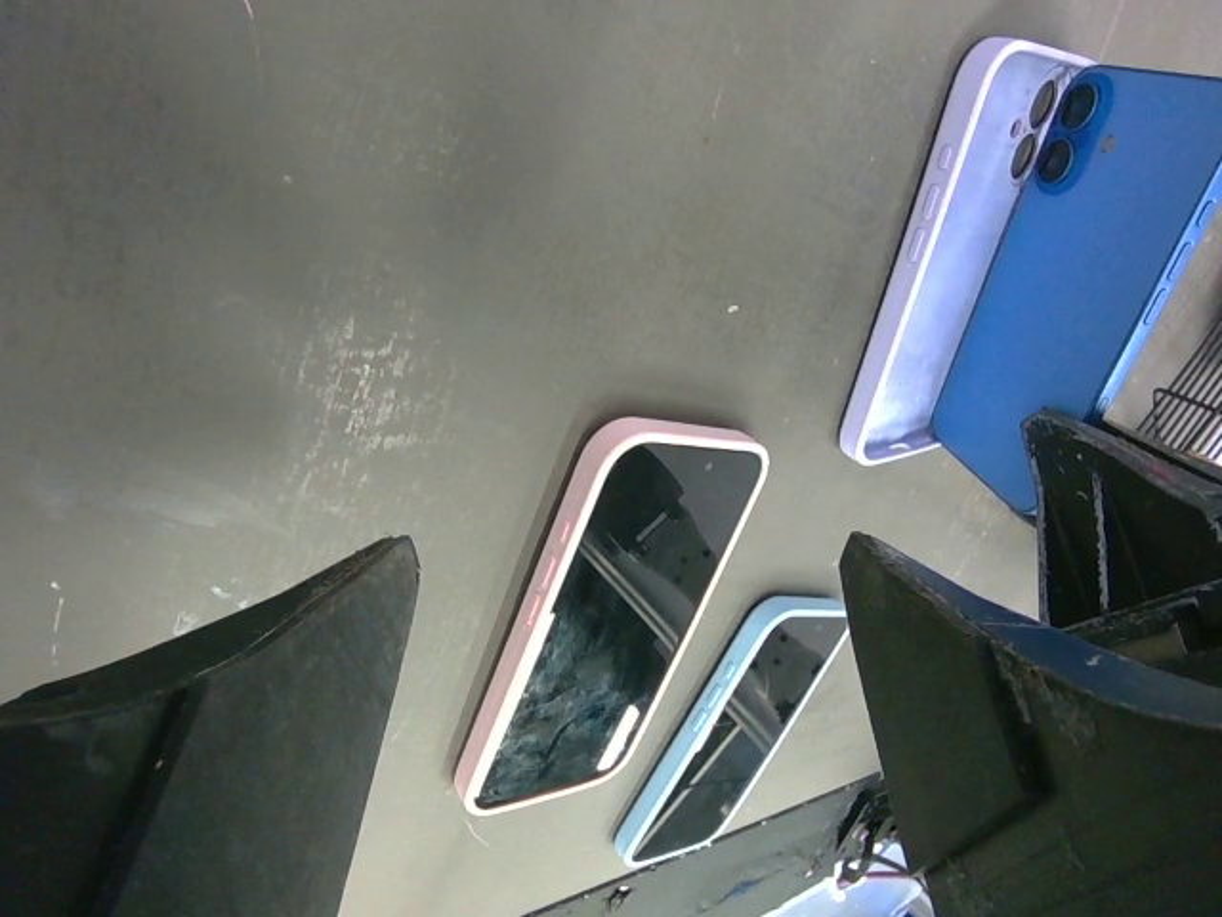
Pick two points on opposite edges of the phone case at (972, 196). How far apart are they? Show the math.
Actual size ≈ 15.2 cm
Endpoints: (865, 465), (1033, 43)
Size in the image = √((1033 − 865)² + (465 − 43)²) = 454 px
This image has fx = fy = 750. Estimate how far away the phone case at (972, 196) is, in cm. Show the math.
Distance = focal length × actual size / size in the image = 750 × 15.2 / 454 = 25.1 cm
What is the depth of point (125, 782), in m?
0.066
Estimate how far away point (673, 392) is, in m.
0.227
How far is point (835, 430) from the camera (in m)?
0.292
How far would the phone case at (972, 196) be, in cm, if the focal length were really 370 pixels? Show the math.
Distance = focal length × actual size / size in the image = 370 × 15.2 / 454 = 12.4 cm
